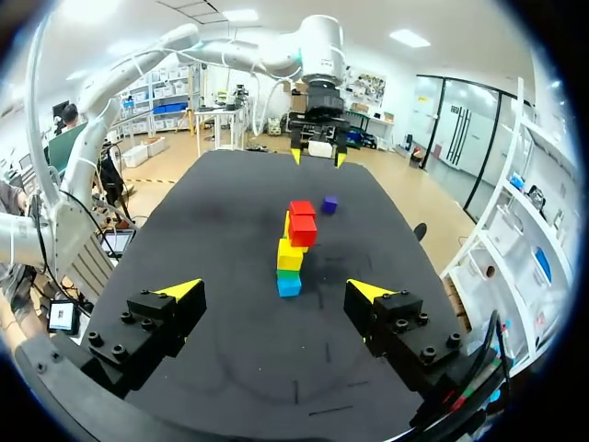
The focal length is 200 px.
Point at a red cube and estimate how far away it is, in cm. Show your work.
Location: (301, 229)
Edge pixels: (302, 215), (302, 246)
Size in pixels = 246 - 215 = 31 px
True size ≈ 3.9 cm
Depth = focal length · true size / size in pixels = 200 · 3.9 / 31 = 25.2 cm
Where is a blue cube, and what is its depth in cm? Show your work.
Location: (289, 287)
Edge pixels: (278, 288), (301, 286)
Size in pixels = √((301 - 278)² + (288 - 286)²) = 23 px
True size ≈ 3.4 cm
Depth = focal length · true size / size in pixels = 200 · 3.4 / 23 = 29.6 cm
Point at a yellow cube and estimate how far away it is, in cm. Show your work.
Location: (289, 260)
Edge pixels: (289, 240), (289, 269)
Size in pixels = 269 - 240 = 29 px
True size ≈ 3.9 cm
Depth = focal length · true size / size in pixels = 200 · 3.9 / 29 = 26.9 cm
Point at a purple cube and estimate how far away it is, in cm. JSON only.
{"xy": [329, 202], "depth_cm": 46.1}
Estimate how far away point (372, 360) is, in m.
0.198
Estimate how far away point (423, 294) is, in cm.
28.9
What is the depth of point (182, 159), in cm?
249.5
